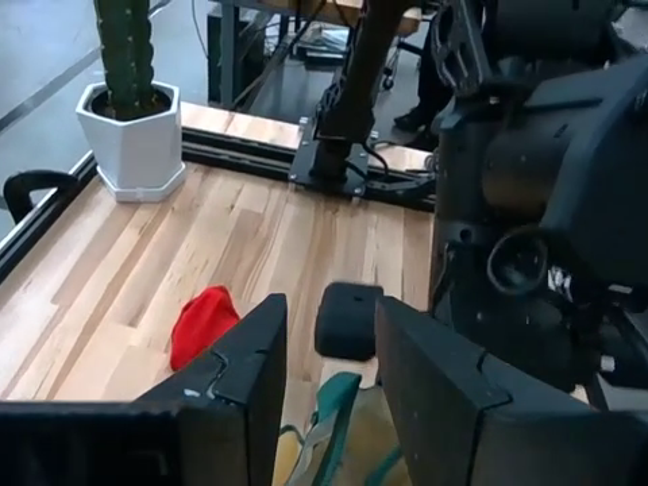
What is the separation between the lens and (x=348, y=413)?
0.33 meters

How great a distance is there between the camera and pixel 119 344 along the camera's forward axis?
1.577 ft

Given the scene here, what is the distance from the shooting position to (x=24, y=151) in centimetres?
196.2

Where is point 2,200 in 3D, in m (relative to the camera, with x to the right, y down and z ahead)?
(-1.338, -0.177, 1.710)

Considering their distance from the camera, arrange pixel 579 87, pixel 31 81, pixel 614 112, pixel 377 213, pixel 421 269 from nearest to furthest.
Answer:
pixel 614 112 → pixel 579 87 → pixel 421 269 → pixel 377 213 → pixel 31 81

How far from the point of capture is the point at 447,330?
8.6 centimetres

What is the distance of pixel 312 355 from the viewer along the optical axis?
1.692ft

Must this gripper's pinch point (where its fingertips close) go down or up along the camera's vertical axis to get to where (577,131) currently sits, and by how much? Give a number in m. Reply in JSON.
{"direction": "up", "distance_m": 0.058}

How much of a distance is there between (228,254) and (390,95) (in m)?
2.38

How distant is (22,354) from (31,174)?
0.886 ft

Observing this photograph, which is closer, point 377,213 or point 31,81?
point 377,213

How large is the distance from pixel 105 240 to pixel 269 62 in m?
2.21

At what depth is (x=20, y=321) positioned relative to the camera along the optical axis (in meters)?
0.48

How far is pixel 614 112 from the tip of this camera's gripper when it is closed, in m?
0.12

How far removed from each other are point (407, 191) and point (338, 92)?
0.694 ft

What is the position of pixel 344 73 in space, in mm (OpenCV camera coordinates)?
(26, -221, 575)

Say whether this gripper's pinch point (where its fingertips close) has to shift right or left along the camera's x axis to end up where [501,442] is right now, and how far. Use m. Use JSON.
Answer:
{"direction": "right", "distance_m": 0.020}

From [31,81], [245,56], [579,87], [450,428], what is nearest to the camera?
[450,428]

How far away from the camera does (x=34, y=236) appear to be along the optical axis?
0.56m

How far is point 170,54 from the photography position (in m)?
2.81

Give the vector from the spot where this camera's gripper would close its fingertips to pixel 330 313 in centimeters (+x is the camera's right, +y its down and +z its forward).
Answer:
(0.1, 2.2, 15.2)

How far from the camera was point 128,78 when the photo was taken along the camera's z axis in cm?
54.5

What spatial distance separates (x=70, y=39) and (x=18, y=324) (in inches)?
123.83

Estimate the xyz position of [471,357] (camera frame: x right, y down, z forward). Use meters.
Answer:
(0.024, 0.019, 0.074)

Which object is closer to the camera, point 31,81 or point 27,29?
point 31,81

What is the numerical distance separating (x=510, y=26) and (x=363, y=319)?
16.7 centimetres

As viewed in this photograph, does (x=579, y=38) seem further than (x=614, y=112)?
Yes
